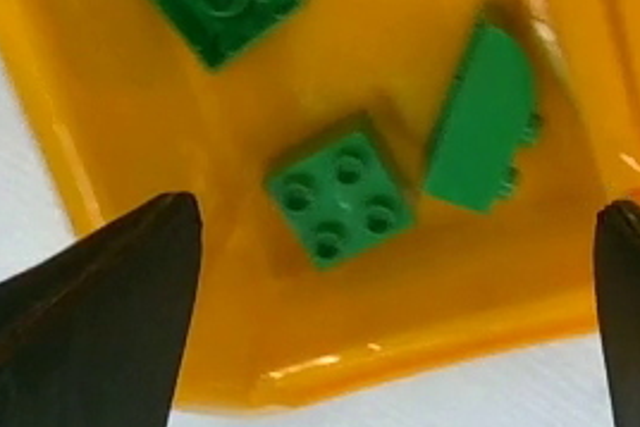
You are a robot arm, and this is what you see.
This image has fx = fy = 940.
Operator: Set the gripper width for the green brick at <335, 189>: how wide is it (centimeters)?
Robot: 3.2 centimeters
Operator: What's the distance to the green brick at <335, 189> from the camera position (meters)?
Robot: 0.251 meters
